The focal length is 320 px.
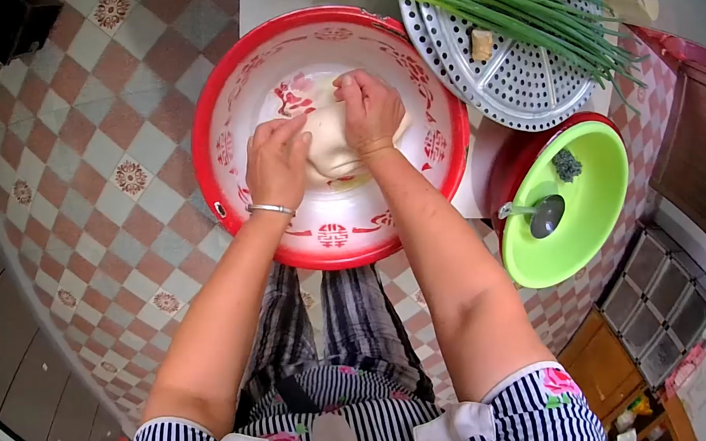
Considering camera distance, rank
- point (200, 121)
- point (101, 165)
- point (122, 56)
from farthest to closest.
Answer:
point (101, 165)
point (122, 56)
point (200, 121)

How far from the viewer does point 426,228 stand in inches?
13.36

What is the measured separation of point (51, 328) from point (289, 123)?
1932 mm

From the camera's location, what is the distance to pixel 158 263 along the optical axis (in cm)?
108.1

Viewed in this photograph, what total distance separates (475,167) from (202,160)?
18.28 inches

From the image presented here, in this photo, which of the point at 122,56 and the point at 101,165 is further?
the point at 101,165

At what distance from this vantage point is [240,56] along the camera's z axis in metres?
0.312

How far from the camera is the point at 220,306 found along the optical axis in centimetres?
29.7

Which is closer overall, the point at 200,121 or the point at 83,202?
the point at 200,121

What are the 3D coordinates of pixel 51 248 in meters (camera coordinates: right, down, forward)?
(-1.260, 0.104, 0.900)

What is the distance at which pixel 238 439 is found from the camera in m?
0.209

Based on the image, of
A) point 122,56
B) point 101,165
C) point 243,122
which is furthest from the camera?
point 101,165

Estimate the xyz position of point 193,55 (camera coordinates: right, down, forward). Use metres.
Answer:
(-0.457, -0.505, 0.777)

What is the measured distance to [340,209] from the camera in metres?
0.530

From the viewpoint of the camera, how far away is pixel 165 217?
995 mm

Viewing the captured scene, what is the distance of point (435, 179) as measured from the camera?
18.54 inches

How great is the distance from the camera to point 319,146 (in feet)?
1.329

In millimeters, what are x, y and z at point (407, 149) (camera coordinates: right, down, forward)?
(88, -113, 498)

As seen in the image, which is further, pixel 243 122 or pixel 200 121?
pixel 243 122

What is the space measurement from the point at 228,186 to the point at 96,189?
0.879 m

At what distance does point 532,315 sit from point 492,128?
5.785 feet

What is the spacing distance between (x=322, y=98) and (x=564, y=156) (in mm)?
461

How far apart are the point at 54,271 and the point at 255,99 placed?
1.372 m
